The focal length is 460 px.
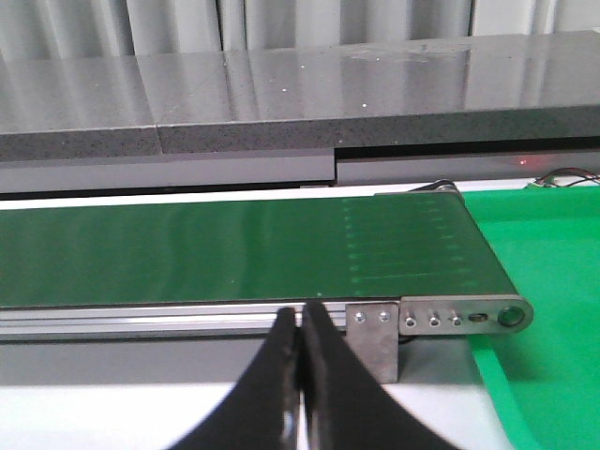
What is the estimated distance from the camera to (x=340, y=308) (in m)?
0.30

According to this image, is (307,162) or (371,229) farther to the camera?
(307,162)

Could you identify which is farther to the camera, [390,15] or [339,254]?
[390,15]

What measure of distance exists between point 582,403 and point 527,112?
0.36 m

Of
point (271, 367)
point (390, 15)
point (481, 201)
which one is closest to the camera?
point (271, 367)

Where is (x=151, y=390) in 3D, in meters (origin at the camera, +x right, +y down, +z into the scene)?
(-0.103, 0.125, 0.329)

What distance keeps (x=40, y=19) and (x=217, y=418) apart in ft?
4.42

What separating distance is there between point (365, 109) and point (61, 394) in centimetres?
44.7

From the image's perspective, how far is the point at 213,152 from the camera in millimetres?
596

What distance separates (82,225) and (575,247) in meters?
0.46

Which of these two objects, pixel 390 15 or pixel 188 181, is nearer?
pixel 188 181

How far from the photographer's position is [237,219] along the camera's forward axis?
399 mm

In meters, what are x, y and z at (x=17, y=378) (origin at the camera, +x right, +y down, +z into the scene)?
(-0.208, 0.122, 0.347)

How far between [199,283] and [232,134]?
0.973 feet

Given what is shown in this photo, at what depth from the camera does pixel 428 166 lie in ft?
1.98

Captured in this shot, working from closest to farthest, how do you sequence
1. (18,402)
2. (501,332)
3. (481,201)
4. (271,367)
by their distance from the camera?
(271,367) < (501,332) < (18,402) < (481,201)

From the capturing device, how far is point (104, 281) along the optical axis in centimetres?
32.9

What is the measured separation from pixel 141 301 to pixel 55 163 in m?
0.40

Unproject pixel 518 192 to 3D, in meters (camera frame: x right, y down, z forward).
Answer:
(0.236, -0.023, 0.494)

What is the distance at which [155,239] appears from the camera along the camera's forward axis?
1.241ft

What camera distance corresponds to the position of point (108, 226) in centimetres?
40.3

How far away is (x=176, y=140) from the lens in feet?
1.92

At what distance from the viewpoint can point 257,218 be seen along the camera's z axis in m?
0.40
